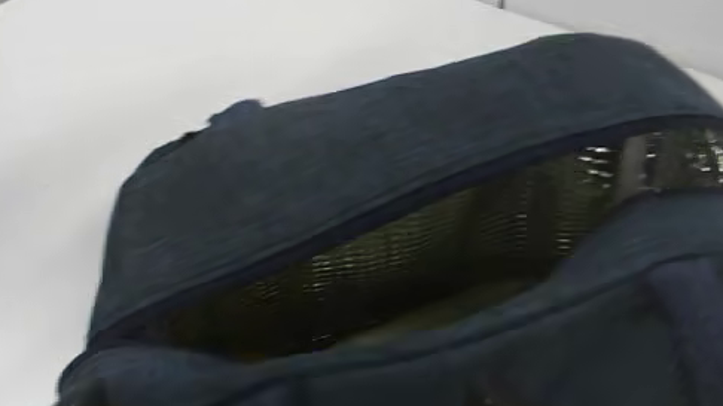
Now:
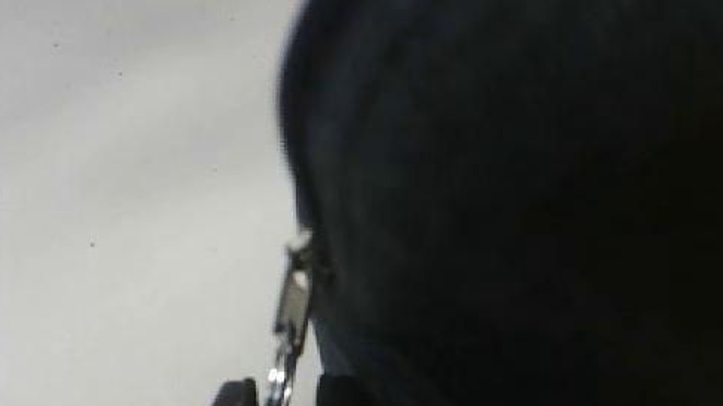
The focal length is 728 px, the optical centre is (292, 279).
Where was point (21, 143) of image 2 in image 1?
[28, 362]
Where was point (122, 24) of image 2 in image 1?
[84, 286]
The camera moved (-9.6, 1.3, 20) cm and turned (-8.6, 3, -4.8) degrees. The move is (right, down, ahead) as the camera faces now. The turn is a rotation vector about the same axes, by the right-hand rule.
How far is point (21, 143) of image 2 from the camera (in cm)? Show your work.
Match in image 1: (28, 362)
Lens distortion: small
Without the rotation = (28, 362) rotated by (8.6, -3, 4.8) degrees = (-17, 229)
Shift in y = 229 - 143 = 86 px
Pixels from centre = 229 - 279 = -50 px
Depth = (focal length × move down - pixels from centre × move ahead) / shift = (728 × 1.3 - (-50) × 20) / 86 = (946.4 - (-1000)) / 86 = 1946.4 / 86 = 22.6 cm
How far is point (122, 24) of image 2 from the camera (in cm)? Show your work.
Match in image 1: (84, 286)
Lens distortion: small
Without the rotation = (84, 286) rotated by (8.6, -3, 4.8) degrees = (44, 156)
Shift in y = 156 - 24 = 132 px
Pixels from centre = 156 - 279 = -123 px
Depth = (focal length × move down - pixels from centre × move ahead) / shift = (728 × 1.3 - (-123) × 20) / 132 = (946.4 - (-2460)) / 132 = 3406.4 / 132 = 25.8 cm
